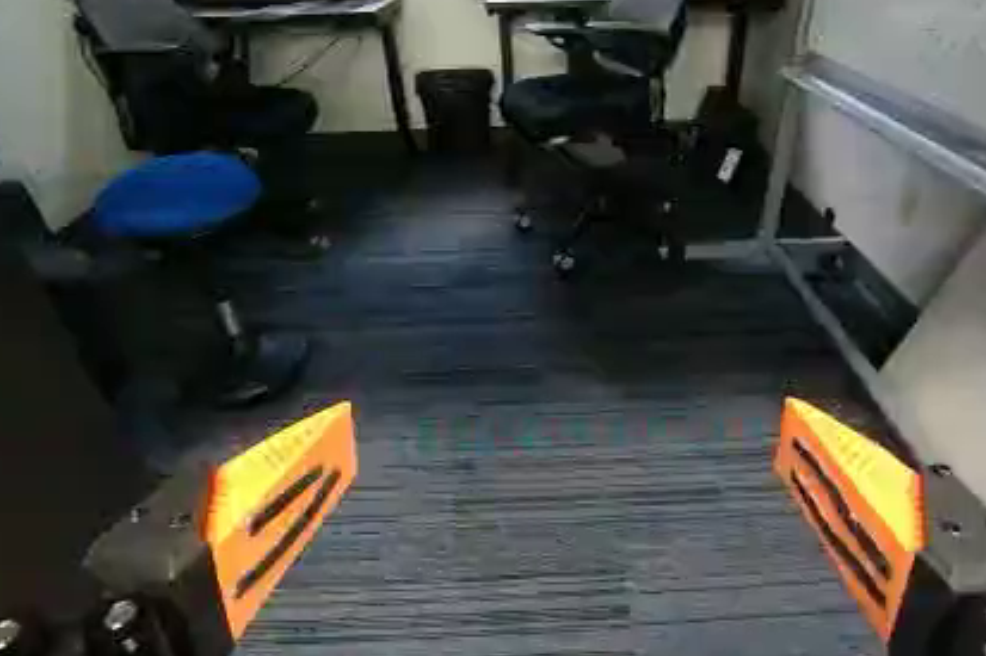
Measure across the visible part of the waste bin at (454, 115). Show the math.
True size: about 41.5 cm
Endpoints: (454, 67), (454, 153)
Size in the image = 153 - 67 = 86 px
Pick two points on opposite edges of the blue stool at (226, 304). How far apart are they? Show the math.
True size: about 61.1 cm
Endpoints: (153, 158), (272, 395)
Size in the image = sqrt((272 - 153)^2 + (395 - 158)^2) = 265 px
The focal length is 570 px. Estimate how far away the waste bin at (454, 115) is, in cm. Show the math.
Depth = focal length * true size / size in the image = 570 * 41.5 / 86 = 275.1 cm
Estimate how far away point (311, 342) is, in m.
1.658
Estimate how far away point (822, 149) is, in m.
2.095
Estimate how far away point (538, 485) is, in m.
1.225
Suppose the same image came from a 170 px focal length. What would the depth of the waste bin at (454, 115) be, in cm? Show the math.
Depth = focal length * true size / size in the image = 170 * 41.5 / 86 = 82.0 cm
